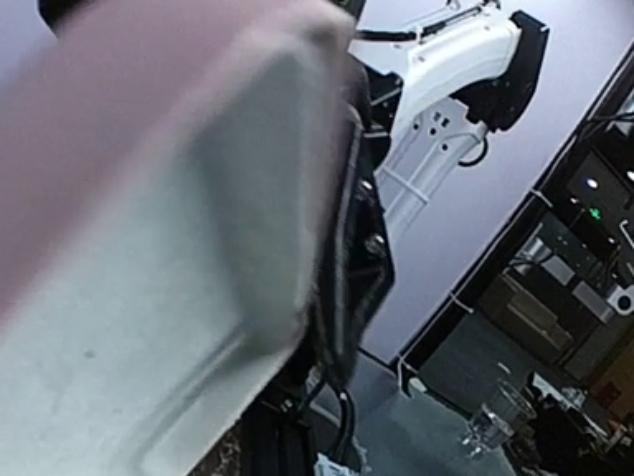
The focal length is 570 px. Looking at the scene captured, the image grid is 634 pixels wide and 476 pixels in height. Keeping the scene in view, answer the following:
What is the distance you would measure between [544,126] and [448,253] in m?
0.241

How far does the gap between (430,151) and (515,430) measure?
0.515 metres

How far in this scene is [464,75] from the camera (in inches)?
16.01

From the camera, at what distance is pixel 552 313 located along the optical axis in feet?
17.199

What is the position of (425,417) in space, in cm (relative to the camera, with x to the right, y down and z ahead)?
(16.4, 25.9, 79.9)

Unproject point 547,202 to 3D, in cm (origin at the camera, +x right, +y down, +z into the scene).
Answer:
(34.7, -5.8, 80.9)

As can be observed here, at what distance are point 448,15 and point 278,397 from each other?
0.383 meters

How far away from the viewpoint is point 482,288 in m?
0.844

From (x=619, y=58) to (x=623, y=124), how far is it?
0.105 meters

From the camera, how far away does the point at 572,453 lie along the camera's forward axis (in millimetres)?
2978

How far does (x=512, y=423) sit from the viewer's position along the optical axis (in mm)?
815

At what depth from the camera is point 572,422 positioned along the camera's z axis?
3.075 m

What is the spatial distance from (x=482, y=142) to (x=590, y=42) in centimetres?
39.1

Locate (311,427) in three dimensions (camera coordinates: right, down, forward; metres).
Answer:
(-0.003, 0.191, 0.554)

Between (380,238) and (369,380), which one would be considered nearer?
(380,238)

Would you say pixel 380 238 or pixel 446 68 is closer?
pixel 380 238

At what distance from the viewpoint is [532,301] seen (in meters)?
5.210

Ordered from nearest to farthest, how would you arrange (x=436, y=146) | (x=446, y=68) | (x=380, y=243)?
(x=380, y=243), (x=446, y=68), (x=436, y=146)

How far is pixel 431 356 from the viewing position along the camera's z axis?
2.935 feet

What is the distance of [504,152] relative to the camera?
2.626ft

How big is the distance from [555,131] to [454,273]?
0.266 meters

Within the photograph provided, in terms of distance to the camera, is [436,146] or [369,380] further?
[369,380]

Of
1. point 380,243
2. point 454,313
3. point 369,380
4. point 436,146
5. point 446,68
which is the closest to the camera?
point 380,243
